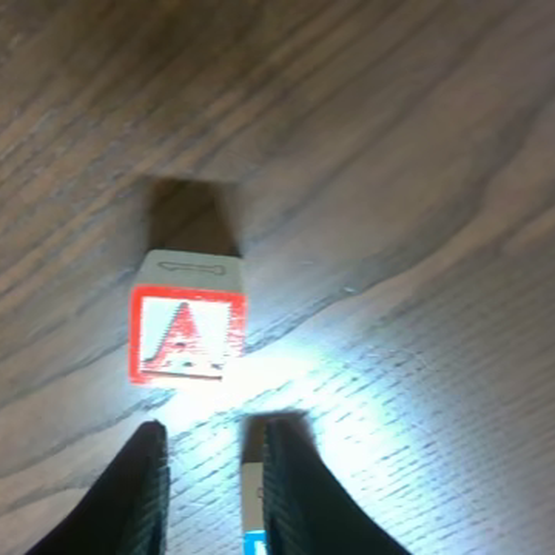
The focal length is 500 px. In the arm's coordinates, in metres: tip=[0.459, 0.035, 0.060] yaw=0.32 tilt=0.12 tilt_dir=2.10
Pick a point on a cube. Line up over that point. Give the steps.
Cube: at (188, 295)
Spot straight below the gripper: (213, 360)
Gap right in the picture ≈ -0.007 m
Gap up in the picture ≈ 0.018 m
Picture right, in the arm's axes = (cos(yaw), sin(yaw)) = (cos(0.32), sin(0.32)) = (0.949, 0.315)
Picture up, in the arm's axes = (-sin(yaw), cos(yaw)) = (-0.315, 0.949)
Move = gap right · picture right + gap up · picture up = -0.007 · (0.949, 0.315) + 0.018 · (-0.315, 0.949) = (-0.012, 0.015) m
Goal = tip + move = (0.459, 0.035) + (-0.012, 0.015) = (0.447, 0.050) m
Distance to move = √((-0.012)² + 0.015²) = 0.019 m
Already lined up (within 0.02 m)? 0.019 < 0.02, so yes
